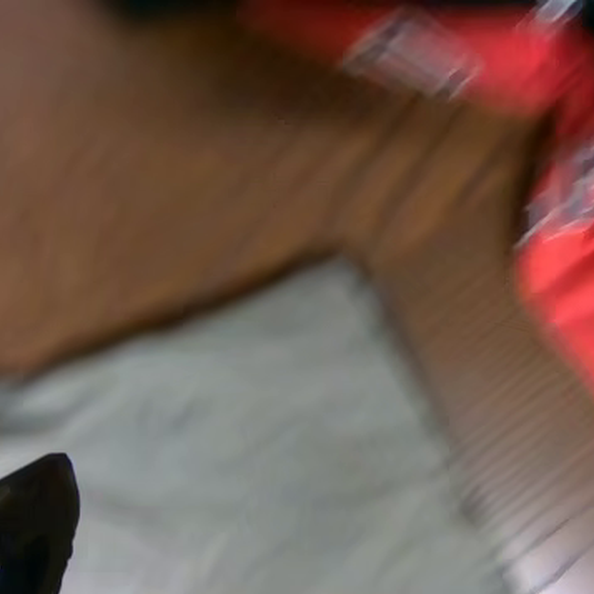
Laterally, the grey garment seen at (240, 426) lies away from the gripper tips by 5 centimetres left.
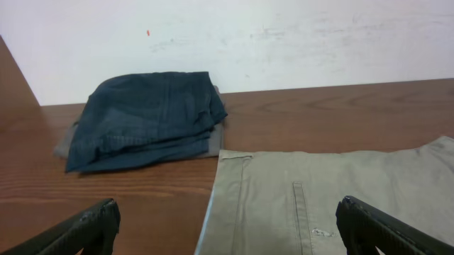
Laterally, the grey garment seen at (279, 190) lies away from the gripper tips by 7 centimetres right.
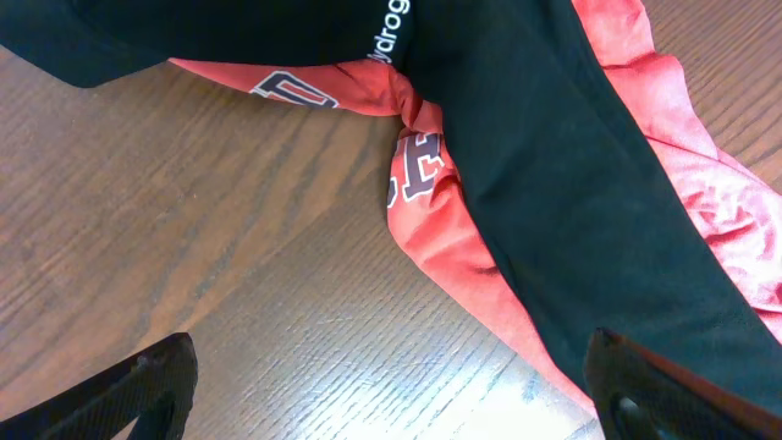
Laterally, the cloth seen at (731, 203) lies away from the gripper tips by 22 centimetres right.
